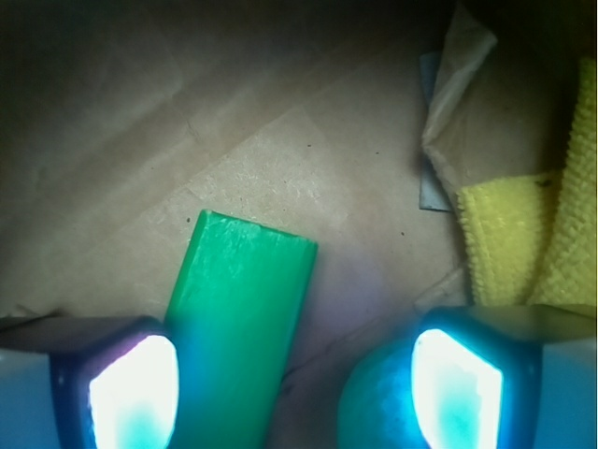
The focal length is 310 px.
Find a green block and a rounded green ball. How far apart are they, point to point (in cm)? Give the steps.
Green block: pixel (239, 319), depth: about 7.1 cm
Rounded green ball: pixel (379, 412), depth: about 7.3 cm
Gap across the image: about 4.1 cm
Depth gap = 7.3 - 7.1 = 0.2 cm
Total distance = sqrt(gap across the image^2 + depth gap^2) = sqrt(4.1^2 + 0.2^2) = 4.1 cm
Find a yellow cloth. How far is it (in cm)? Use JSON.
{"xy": [533, 234], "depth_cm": 7.5}
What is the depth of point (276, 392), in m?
0.071
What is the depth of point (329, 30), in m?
0.087
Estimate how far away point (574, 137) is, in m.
0.069
